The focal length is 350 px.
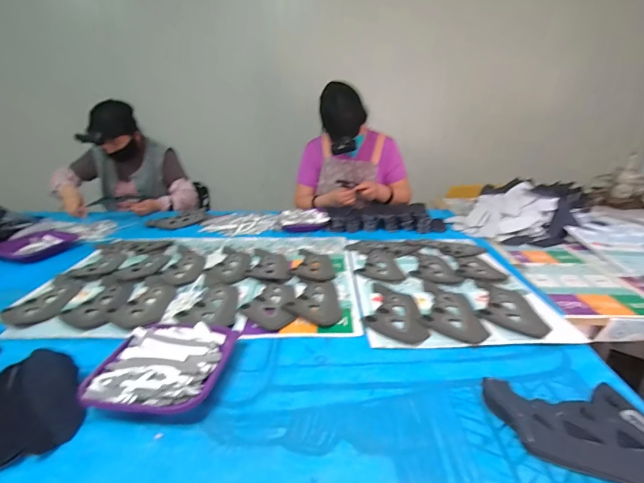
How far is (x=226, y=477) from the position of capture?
0.396m

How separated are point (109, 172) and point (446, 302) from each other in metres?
1.664

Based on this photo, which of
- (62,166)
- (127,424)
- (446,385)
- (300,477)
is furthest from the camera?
(62,166)

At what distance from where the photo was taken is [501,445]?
436mm

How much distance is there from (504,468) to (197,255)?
85.5 centimetres

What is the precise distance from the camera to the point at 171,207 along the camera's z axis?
156.8cm

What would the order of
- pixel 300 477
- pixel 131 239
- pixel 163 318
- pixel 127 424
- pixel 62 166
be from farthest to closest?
pixel 62 166 → pixel 131 239 → pixel 163 318 → pixel 127 424 → pixel 300 477

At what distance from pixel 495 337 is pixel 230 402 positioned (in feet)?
1.540

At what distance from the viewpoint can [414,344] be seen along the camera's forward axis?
61.6 cm

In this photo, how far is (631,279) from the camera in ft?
2.880

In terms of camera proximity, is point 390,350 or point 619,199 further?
point 619,199

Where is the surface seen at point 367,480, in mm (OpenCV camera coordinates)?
(52, 272, 393)

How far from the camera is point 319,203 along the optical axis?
4.924 ft

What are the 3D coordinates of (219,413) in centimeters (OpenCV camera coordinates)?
(-14.2, 23.7, 47.9)

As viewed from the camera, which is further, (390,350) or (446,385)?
(390,350)

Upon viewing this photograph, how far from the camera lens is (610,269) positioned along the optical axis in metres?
0.925

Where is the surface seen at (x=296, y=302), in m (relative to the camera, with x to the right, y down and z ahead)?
(-0.055, 0.131, 0.742)

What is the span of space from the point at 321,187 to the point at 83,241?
94.0 cm

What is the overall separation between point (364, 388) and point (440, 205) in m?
1.257

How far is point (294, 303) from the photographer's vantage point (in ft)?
2.417

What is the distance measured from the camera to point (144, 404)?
461 millimetres

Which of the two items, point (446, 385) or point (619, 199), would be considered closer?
point (446, 385)

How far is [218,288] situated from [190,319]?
0.137 metres
